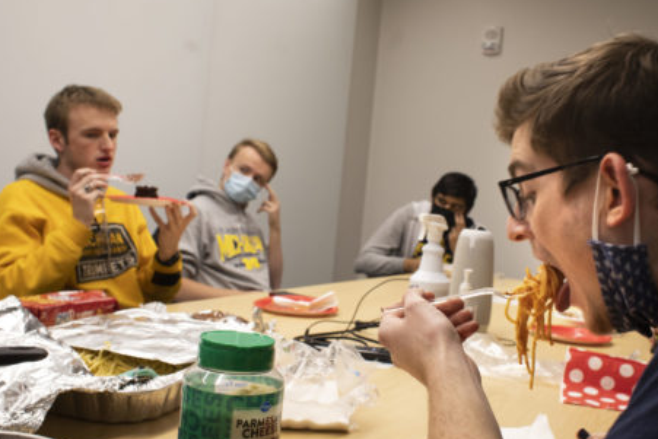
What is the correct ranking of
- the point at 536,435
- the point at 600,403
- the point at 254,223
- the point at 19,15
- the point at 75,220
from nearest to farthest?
the point at 536,435
the point at 600,403
the point at 75,220
the point at 19,15
the point at 254,223

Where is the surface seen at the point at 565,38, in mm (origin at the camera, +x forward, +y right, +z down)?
(5352, 1856, -1420)

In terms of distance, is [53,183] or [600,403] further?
[53,183]

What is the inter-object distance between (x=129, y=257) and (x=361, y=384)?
1.49 meters

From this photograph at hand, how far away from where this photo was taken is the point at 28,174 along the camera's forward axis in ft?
8.00

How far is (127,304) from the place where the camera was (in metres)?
2.50

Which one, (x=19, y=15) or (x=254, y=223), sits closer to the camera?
(x=19, y=15)

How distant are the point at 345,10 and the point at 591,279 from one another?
4870mm

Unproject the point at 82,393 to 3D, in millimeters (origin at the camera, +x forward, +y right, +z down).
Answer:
(1094, -375, 265)

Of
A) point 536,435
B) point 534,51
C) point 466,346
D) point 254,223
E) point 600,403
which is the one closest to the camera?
point 536,435

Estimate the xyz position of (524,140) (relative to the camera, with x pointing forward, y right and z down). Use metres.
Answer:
(1.00, 0.28, -0.11)

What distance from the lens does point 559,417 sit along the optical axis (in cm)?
134

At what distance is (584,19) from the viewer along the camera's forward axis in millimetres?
5276

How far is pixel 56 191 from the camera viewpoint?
7.96 feet

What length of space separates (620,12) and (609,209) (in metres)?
4.91

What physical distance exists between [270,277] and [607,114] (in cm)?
303

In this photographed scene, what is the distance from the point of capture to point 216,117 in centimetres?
428

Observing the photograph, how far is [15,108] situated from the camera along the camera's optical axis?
3064 mm

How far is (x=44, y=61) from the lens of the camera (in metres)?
3.16

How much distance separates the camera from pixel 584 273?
3.17 feet

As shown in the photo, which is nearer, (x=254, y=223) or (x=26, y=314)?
(x=26, y=314)

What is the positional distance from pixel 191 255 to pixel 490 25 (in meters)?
3.56

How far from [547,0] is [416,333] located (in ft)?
16.7
